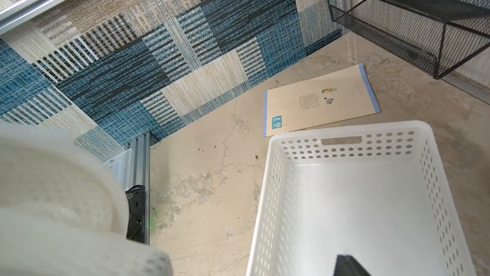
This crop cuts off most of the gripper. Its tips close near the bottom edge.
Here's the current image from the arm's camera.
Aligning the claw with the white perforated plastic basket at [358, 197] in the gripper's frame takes 7.1 inches right and 7.2 inches down.
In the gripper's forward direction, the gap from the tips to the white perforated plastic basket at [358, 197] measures 10.2 inches.
